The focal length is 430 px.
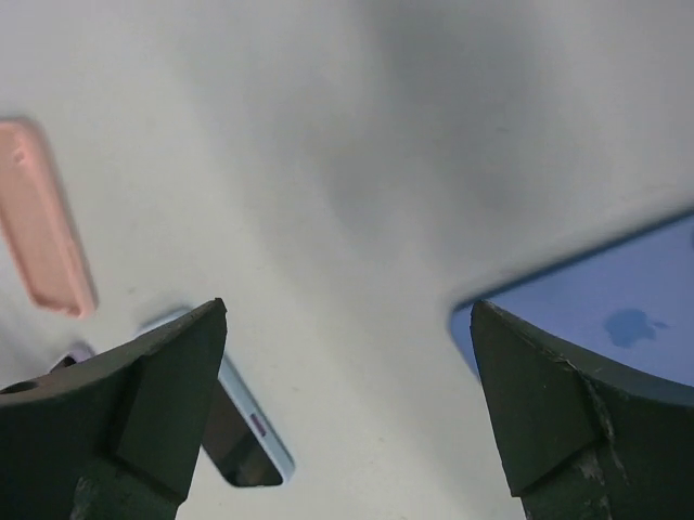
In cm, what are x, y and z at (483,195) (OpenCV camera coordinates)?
(5.7, -2.9, 18.4)

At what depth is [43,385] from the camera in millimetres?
79

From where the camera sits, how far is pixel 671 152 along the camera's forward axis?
15.1 cm

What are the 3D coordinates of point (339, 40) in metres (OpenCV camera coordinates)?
(-0.005, -0.097, 0.183)

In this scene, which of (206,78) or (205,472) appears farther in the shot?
(205,472)

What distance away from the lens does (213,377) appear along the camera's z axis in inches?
5.39

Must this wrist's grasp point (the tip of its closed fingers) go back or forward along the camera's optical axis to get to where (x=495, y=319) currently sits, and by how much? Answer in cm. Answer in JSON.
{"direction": "back", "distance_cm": 2.2}

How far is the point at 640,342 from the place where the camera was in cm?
17.5

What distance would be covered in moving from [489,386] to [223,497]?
337mm

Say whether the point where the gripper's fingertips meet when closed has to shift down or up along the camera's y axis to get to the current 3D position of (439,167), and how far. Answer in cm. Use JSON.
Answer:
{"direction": "up", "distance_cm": 5.9}

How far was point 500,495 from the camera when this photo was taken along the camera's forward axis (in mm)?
245

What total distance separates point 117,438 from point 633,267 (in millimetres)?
181

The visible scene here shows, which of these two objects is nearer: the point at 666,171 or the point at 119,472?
the point at 119,472

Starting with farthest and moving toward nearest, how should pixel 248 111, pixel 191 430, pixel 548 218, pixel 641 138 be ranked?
1. pixel 248 111
2. pixel 548 218
3. pixel 641 138
4. pixel 191 430

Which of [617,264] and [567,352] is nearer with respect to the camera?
[567,352]

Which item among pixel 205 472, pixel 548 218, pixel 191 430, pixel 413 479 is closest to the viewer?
pixel 191 430

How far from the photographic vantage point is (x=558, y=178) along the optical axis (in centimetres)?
16.9

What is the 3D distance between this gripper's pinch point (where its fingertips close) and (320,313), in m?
0.100

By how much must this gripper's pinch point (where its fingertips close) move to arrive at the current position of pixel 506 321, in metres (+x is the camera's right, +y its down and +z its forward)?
(0.045, 0.000, -0.029)

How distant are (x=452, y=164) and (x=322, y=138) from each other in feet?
0.209

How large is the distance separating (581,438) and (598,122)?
4.94 inches

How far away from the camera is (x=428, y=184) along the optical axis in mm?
192

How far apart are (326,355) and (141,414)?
0.173 metres

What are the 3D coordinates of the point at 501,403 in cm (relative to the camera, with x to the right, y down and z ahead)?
(4.3, 4.0, 12.1)

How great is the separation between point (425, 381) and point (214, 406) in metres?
0.162

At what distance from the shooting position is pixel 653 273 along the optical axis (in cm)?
16.3

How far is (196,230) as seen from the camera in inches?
10.34
